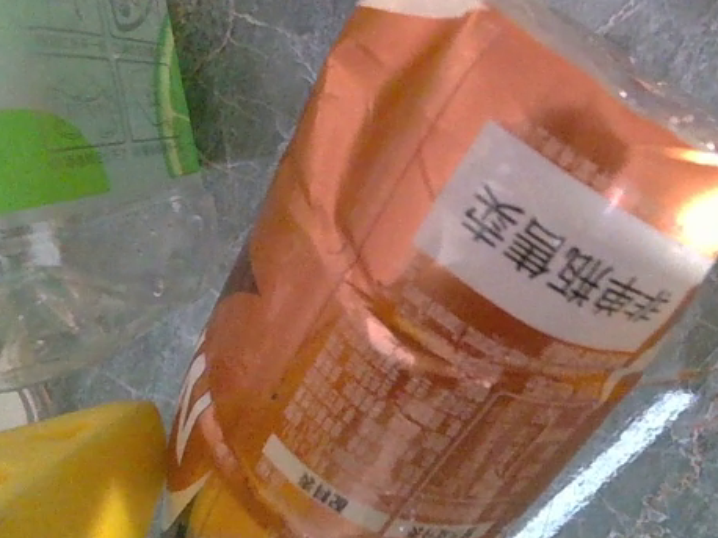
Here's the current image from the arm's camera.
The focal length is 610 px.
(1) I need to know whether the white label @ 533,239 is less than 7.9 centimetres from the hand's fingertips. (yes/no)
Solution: Yes
